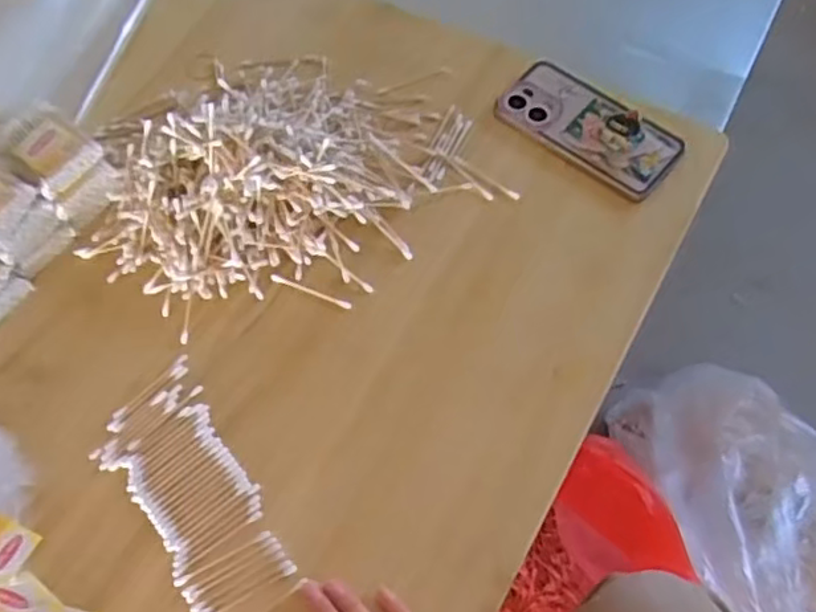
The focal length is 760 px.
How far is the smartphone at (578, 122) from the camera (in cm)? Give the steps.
Opposite edges: (514, 82), (666, 175)
True size across the view ≈ 15.9 cm
Size in pixels = √((666 − 514)² + (175 − 82)²) = 178 px
Depth = focal length × true size ÷ size in pixels = 760 × 15.9 ÷ 178 = 67.9 cm
